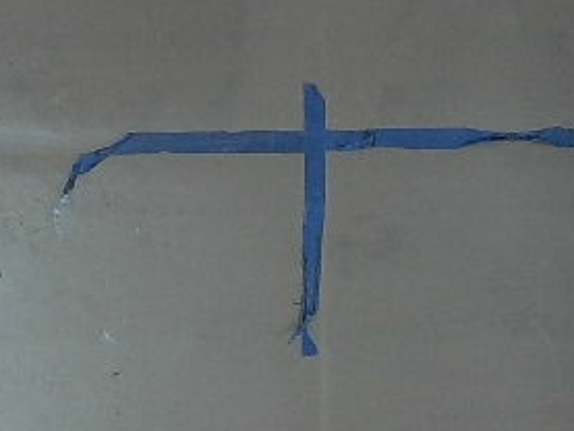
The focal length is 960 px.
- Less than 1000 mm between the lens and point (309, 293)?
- Yes
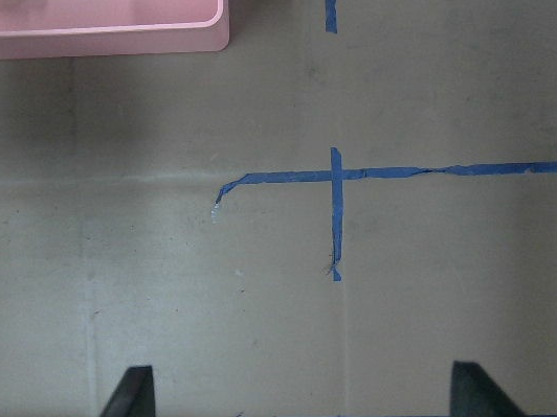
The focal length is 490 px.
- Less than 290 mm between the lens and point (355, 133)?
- No
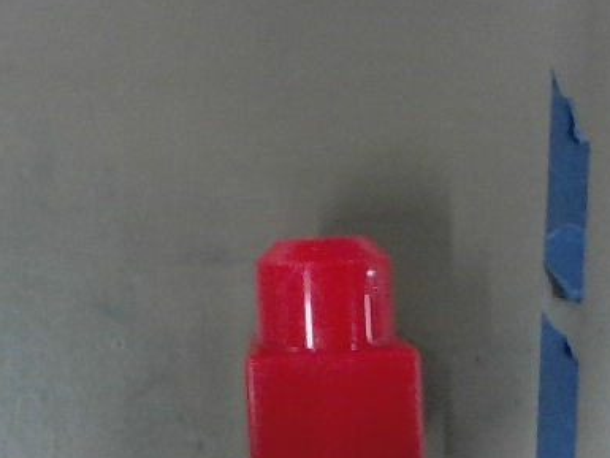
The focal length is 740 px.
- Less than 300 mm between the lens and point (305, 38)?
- Yes
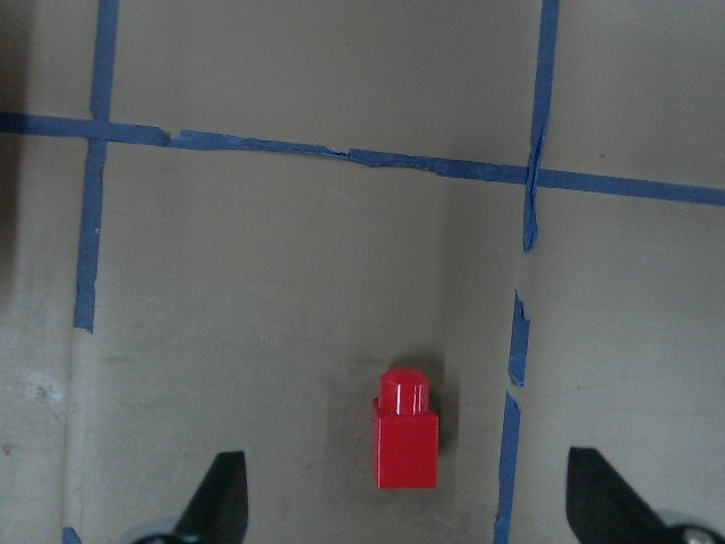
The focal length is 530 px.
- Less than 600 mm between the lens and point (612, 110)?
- Yes
